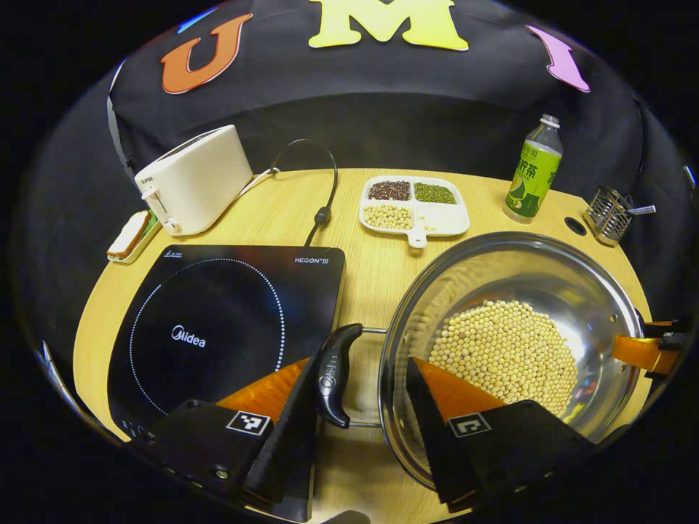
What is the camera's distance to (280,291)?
19.1cm

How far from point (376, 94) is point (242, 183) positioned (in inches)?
13.56

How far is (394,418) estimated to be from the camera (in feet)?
0.312

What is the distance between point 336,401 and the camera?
0.100 metres

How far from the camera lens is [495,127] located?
0.367 meters

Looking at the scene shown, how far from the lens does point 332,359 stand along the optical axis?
0.390 ft

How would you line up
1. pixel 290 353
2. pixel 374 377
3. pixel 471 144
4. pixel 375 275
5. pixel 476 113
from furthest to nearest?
pixel 471 144 > pixel 476 113 > pixel 375 275 > pixel 374 377 > pixel 290 353

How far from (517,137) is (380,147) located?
340 mm

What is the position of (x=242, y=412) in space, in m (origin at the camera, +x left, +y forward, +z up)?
(0.045, 0.068, -0.068)

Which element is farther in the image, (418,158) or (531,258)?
(418,158)

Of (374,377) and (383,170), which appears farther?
(383,170)

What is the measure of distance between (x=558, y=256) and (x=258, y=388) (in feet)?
0.860

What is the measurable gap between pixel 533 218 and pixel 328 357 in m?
0.366

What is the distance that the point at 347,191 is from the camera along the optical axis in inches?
15.03

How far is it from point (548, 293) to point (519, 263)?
0.058 meters

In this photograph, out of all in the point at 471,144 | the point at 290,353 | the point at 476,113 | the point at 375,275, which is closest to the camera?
the point at 290,353

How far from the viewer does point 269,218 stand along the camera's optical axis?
35.3 cm

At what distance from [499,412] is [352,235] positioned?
0.272 meters

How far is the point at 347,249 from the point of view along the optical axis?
0.284 m

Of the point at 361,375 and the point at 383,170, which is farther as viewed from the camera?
the point at 383,170

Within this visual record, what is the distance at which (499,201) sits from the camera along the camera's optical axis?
32.4 centimetres

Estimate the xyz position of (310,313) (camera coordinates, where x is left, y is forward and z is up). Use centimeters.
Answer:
(3.1, 17.5, -4.5)

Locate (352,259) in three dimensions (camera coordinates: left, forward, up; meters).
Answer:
(-0.004, 0.273, 0.003)
